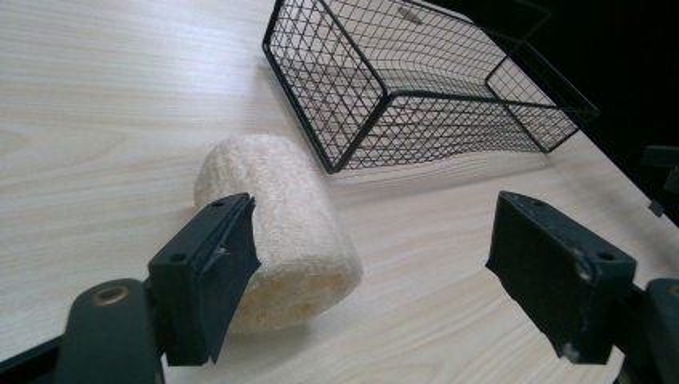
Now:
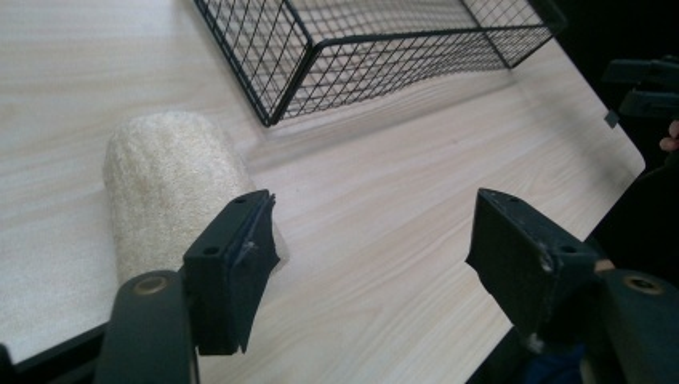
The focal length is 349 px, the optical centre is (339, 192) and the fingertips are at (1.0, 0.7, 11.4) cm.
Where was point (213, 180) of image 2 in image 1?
[301, 189]
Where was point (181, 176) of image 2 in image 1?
[274, 183]
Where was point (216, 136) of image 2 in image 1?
[301, 158]
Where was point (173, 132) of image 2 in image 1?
[268, 148]
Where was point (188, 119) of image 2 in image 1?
[280, 140]
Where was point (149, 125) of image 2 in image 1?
[248, 141]
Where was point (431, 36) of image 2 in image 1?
[483, 102]
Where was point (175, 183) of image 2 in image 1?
[269, 187]
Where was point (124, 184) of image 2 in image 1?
[220, 188]
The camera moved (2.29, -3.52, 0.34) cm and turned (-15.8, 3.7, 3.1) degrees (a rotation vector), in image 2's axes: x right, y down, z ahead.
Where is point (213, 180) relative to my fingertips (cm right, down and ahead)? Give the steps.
In image 1: (301, 189)
Lens distortion: small
With the camera's turn undone = (301, 189) rotated by (15.8, -3.7, -3.1) degrees = (273, 92)
Parallax in y = 92 - 180 = -88 px
Pixels from centre = 92 - 192 = -100 px
Depth = (focal length * move down - pixels from centre * move ahead) / parallax = (349 * (-3.52) - (-100) * 0.34) / (-88) = (-1228.48 - (-34)) / (-88) = -1194.48 / (-88) = 13.6 cm
Right of the camera = (x - centre x) * depth / focal length = (213 - 339) * 13.6 / 349 = -4.9 cm
Down from the camera = (y - centre y) * depth / focal length = (180 - 192) * 13.6 / 349 = -0.5 cm
From the fingertips = (right, down, depth) - fingertips = (-4.9, -0.5, 13.6) - (1.0, 0.7, 11.4) = (-5.9, -1.2, 2.2) cm
If I closed now, would that point be between the fingertips? no
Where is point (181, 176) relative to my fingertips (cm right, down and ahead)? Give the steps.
In image 1: (274, 183)
Lens distortion: small
With the camera's turn undone = (274, 183) rotated by (15.8, -3.7, -3.1) degrees = (244, 87)
Parallax in y = 87 - 176 = -89 px
Pixels from centre = 87 - 192 = -105 px
Depth = (focal length * move down - pixels from centre * move ahead) / parallax = (349 * (-3.52) - (-105) * 0.34) / (-89) = (-1228.48 - (-35.7)) / (-89) = -1192.78 / (-89) = 13.4 cm
Right of the camera = (x - centre x) * depth / focal length = (181 - 339) * 13.4 / 349 = -6.1 cm
Down from the camera = (y - centre y) * depth / focal length = (176 - 192) * 13.4 / 349 = -0.6 cm
From the fingertips = (right, down, depth) - fingertips = (-6.1, -0.6, 13.4) - (1.0, 0.7, 11.4) = (-7.1, -1.3, 2.0) cm
If I closed now, would that point be between the fingertips? no
